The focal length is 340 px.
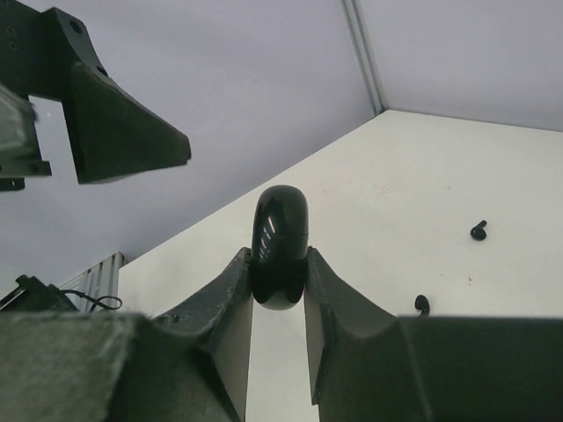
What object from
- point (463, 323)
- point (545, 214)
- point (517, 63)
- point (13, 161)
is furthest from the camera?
point (517, 63)

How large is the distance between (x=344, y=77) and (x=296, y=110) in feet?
0.47

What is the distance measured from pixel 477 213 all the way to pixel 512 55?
11.04 inches

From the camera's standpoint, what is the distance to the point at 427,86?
0.70 meters

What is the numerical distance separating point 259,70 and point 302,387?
0.64 m

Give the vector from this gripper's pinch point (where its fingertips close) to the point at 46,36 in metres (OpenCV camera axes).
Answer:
(-0.134, -0.119, 0.044)

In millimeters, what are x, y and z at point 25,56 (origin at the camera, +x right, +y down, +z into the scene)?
(-137, -84, 181)

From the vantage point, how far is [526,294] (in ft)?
1.02

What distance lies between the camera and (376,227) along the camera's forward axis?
1.564 feet

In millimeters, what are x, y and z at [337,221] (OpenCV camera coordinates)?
(84, 12, 527)

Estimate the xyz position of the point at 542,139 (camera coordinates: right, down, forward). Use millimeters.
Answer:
(376, -107, 491)

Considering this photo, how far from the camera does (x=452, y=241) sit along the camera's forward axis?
400mm

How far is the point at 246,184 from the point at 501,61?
0.55 metres

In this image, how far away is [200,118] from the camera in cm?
73.6

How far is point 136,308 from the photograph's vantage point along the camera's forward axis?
1.813 ft

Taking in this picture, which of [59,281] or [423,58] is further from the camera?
[59,281]

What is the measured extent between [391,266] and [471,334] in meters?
0.39

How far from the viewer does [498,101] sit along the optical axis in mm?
579

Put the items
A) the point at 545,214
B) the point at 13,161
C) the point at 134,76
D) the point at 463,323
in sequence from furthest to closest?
the point at 134,76, the point at 545,214, the point at 13,161, the point at 463,323

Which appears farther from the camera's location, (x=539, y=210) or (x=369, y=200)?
(x=369, y=200)

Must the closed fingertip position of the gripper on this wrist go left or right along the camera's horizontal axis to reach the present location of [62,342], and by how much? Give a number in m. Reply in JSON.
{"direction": "left", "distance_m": 0.020}

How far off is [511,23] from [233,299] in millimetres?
611

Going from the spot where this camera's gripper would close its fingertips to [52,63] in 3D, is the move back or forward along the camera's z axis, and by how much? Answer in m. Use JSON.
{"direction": "forward", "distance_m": 0.045}

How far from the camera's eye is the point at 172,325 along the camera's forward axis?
0.07m

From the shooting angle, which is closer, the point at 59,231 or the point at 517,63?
the point at 517,63

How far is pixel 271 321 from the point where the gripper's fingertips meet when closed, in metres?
0.29

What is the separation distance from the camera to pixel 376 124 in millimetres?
774
